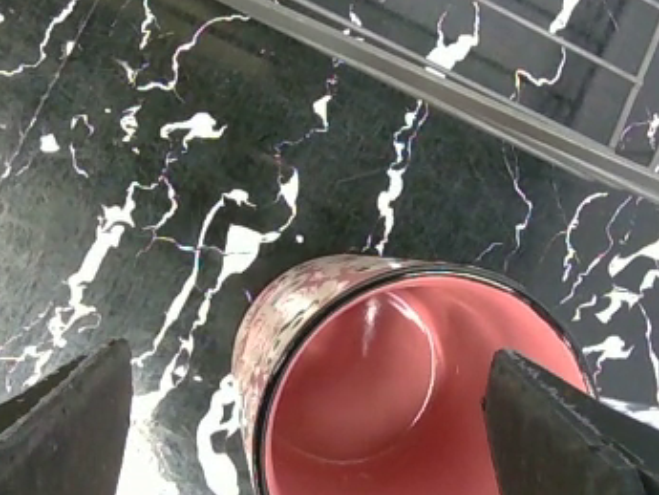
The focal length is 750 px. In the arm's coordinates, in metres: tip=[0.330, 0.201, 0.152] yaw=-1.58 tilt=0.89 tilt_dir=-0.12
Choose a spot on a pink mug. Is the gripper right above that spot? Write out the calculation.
Pink mug: pixel (361, 354)
Going straight down, the gripper lands at: (290, 352)
Gap right in the picture: about 0.038 m
Gap up in the picture: about -0.013 m
Picture right, in the arm's axes = (cos(yaw), sin(yaw)) = (cos(-1.58), sin(-1.58)) = (-0.009, -1.000)
Picture up, in the arm's axes = (-sin(yaw), cos(yaw)) = (1.000, -0.009)
Move = gap right * picture right + gap up * picture up = 0.038 * (-0.009, -1.000) + (-0.013) * (1.000, -0.009) = (-0.013, -0.038) m
New position = tip + move = (0.330, 0.201) + (-0.013, -0.038) = (0.317, 0.163) m
Distance to move = sqrt((-0.013)^2 + (-0.038)^2) = 0.040 m
Lined up (within 0.02 m)? 0.040 >= 0.02, so no
